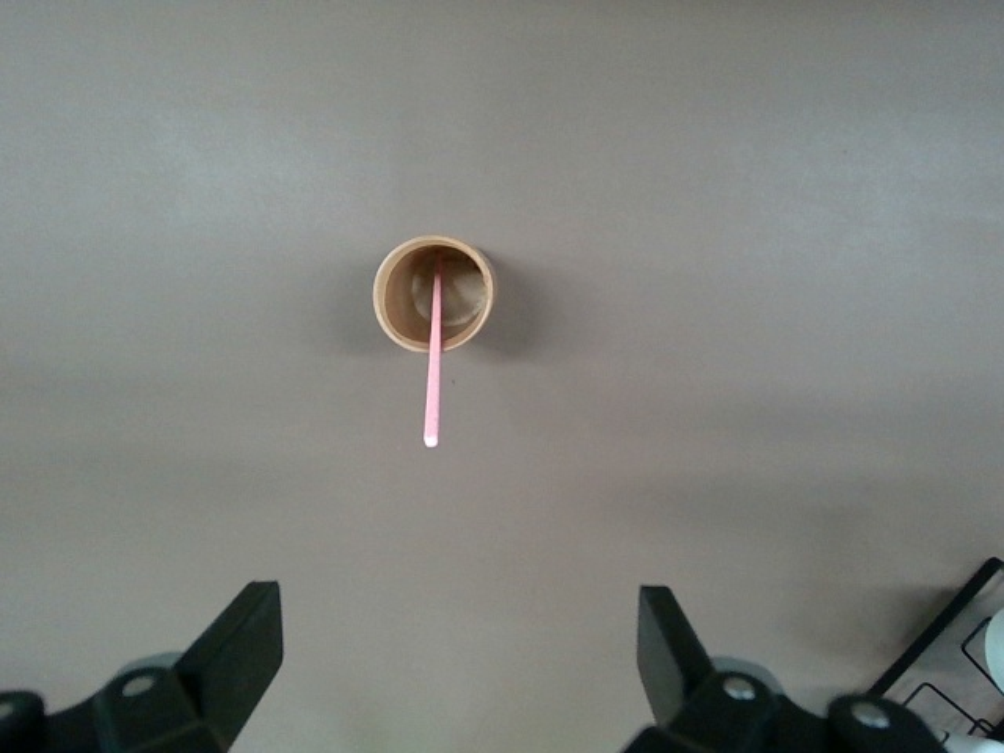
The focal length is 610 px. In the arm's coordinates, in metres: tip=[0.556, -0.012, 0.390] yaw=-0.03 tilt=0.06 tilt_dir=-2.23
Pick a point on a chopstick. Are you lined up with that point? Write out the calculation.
Chopstick: pixel (432, 377)
Where the gripper would land: (504, 374)
Error right in the image ≈ -0.041 m
Error up in the image ≈ 0.025 m
Image right, in the arm's axes = (cos(yaw), sin(yaw)) = (cos(-0.03), sin(-0.03)) = (1.000, -0.030)
Image up, in the arm's axes = (-sin(yaw), cos(yaw)) = (0.030, 1.000)
Move = error right · image right + error up · image up = -0.041 · (1.000, -0.030) + 0.025 · (0.030, 1.000) = (-0.040, 0.026) m
Goal = tip + move = (0.556, -0.012) + (-0.040, 0.026) = (0.516, 0.014) m
Length of the move = √((-0.040)² + 0.026²) = 0.048 m
Lined up (within 0.02 m)? 0.048 ≥ 0.02, so no
